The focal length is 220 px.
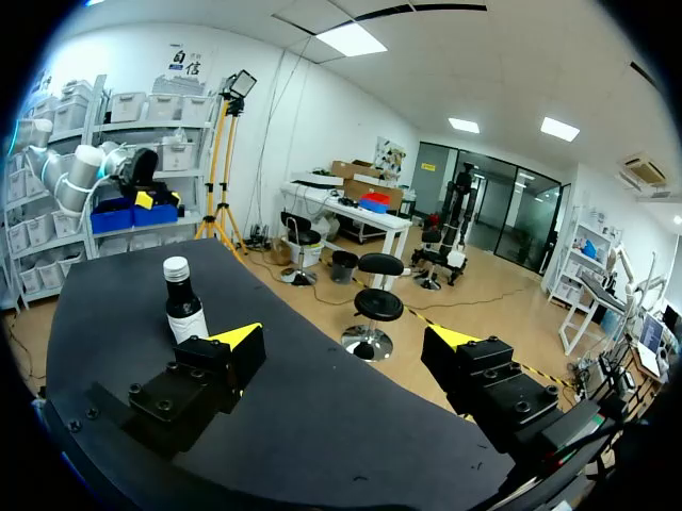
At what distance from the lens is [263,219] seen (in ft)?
8.57

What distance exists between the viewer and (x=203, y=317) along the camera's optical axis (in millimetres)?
305

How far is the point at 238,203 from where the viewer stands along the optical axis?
2262mm

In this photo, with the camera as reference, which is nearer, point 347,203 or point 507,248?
point 347,203

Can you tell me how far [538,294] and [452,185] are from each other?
2338 millimetres

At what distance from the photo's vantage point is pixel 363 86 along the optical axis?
2788 millimetres

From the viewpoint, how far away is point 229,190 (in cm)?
212.4

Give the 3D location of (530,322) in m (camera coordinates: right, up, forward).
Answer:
(2.143, -0.786, 1.888)

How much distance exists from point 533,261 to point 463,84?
12.161 ft

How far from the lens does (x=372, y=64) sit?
2.06m

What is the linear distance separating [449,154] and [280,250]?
4232mm

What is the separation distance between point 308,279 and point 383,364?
107.6cm

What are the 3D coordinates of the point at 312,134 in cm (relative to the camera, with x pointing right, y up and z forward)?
(-44.4, 156.9, 261.4)

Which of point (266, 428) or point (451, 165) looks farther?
point (451, 165)

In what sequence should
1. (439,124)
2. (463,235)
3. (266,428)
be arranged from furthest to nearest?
1. (439,124)
2. (463,235)
3. (266,428)

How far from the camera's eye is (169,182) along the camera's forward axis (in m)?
1.57

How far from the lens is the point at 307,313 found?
167.9cm

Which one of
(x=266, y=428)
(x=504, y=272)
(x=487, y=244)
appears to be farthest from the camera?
(x=487, y=244)

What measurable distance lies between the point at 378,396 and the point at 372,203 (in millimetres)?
1842

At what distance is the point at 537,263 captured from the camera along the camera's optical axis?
3.44 meters

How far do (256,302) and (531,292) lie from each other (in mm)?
3851

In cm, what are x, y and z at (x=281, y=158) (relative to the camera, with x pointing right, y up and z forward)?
(-77.9, 116.3, 244.6)

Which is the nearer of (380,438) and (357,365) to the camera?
(380,438)
